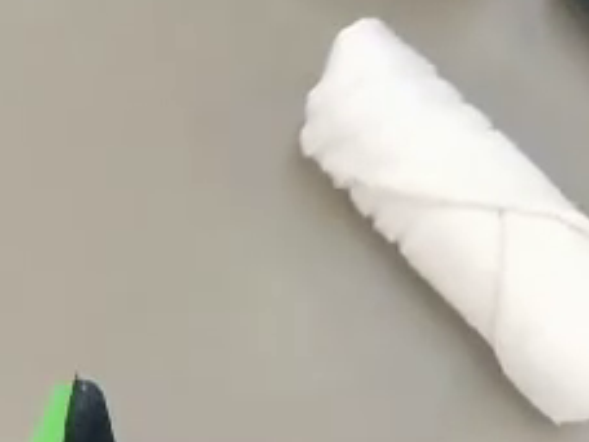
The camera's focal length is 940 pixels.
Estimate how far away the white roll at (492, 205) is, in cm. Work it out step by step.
Physical size ≈ 7.6 cm
Endpoints: (420, 272), (536, 166)
Size in pixels = √((536 − 420)² + (272 − 166)²) = 157 px
Depth = focal length × physical size / size in pixels = 940 × 7.6 / 157 = 45.5 cm
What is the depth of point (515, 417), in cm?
46.7
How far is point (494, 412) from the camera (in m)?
0.468
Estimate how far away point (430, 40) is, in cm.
52.7
